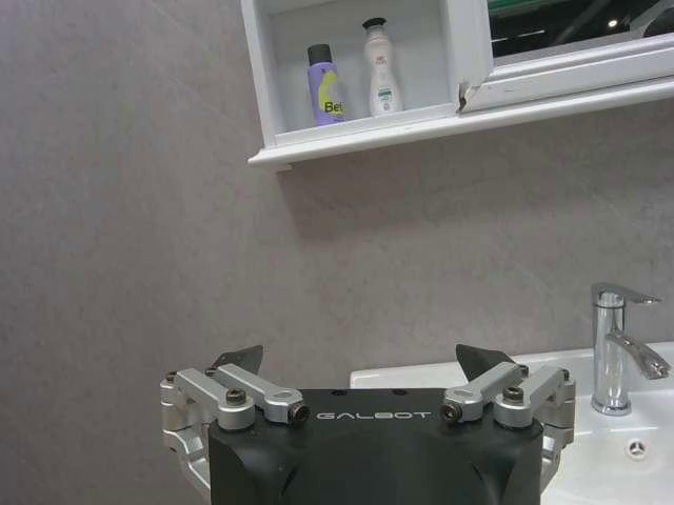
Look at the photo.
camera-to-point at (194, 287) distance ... 75.3 cm
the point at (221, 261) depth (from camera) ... 73.9 cm
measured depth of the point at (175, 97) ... 71.1 cm
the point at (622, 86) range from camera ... 51.4 cm
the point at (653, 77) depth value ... 50.8 cm
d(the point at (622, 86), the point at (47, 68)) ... 91.8 cm
